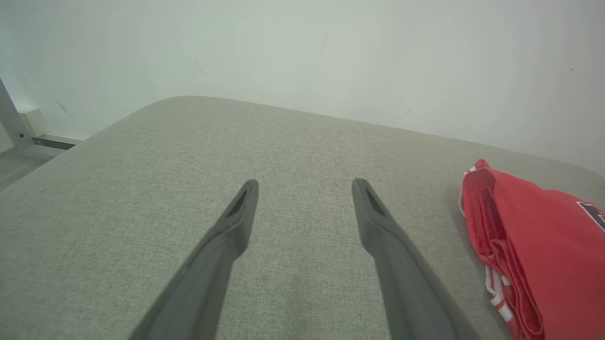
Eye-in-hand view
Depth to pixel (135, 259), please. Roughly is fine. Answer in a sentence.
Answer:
That's 18 cm.
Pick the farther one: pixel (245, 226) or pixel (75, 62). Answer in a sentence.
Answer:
I think pixel (75, 62).
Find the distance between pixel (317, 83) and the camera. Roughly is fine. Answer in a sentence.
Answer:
It's roughly 61 cm from the lens.
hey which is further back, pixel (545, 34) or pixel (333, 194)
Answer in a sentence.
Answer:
I'd go with pixel (545, 34).
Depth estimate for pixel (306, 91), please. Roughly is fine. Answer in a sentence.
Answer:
I'd say 62 cm.
